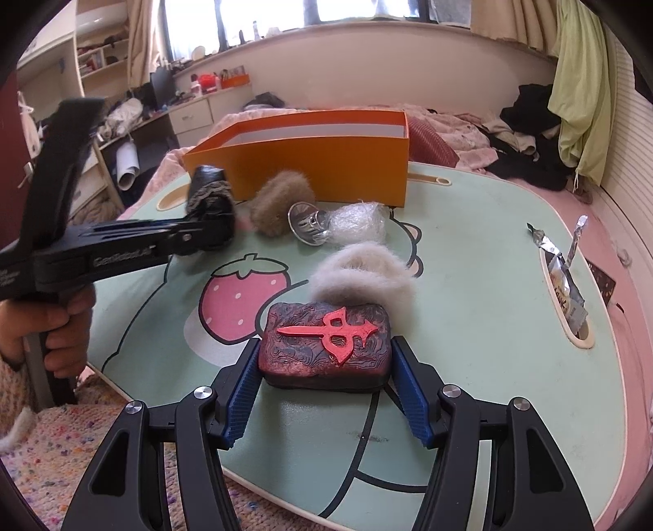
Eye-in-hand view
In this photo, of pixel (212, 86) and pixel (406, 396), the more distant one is pixel (212, 86).
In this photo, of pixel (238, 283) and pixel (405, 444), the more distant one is pixel (238, 283).
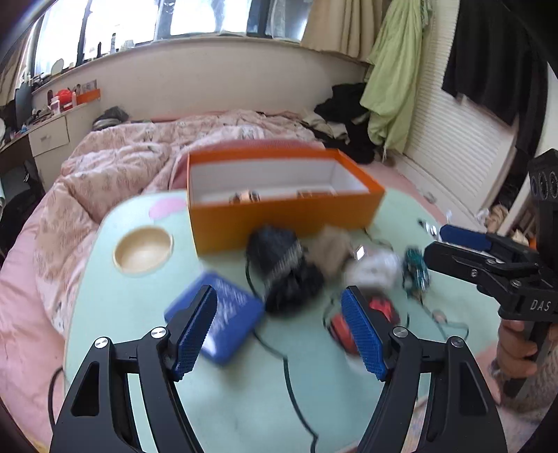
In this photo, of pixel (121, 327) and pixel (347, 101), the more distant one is pixel (347, 101).
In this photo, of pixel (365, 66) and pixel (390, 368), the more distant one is pixel (365, 66).
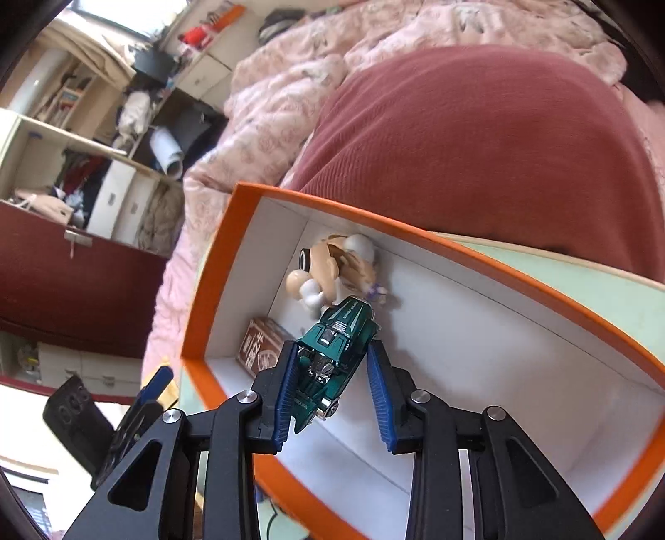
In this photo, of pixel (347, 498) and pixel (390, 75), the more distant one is pixel (390, 75).
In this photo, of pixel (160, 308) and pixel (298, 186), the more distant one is pixel (160, 308).
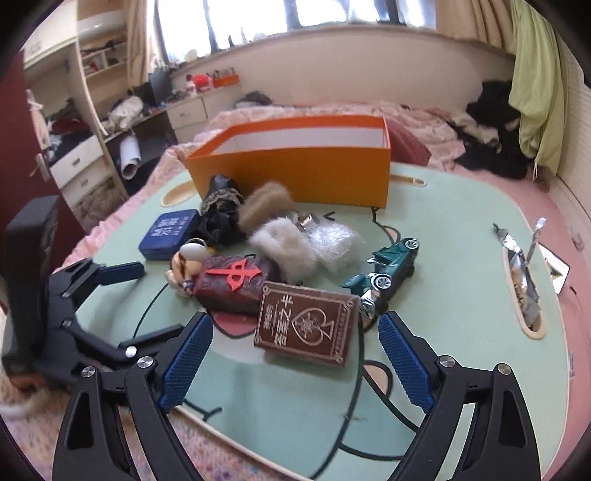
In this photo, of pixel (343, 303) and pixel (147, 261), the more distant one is pixel (147, 261).
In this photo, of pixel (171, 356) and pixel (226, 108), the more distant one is pixel (226, 108).
